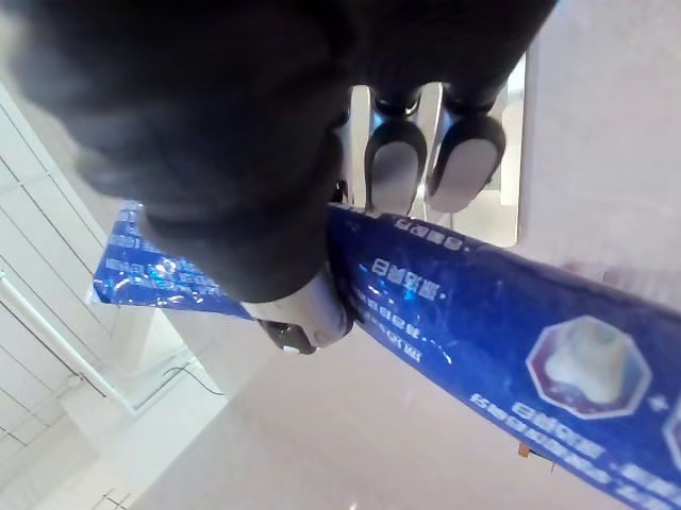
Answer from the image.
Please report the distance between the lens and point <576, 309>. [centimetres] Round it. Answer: Close to 7 cm.
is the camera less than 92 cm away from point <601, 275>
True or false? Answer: true
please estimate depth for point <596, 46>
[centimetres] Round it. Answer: The depth is 27 cm.
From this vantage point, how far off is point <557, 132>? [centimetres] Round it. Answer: Looks like 32 cm.
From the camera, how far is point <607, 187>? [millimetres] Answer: 326 mm from the camera.
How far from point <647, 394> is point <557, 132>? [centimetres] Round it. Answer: approx 35 cm
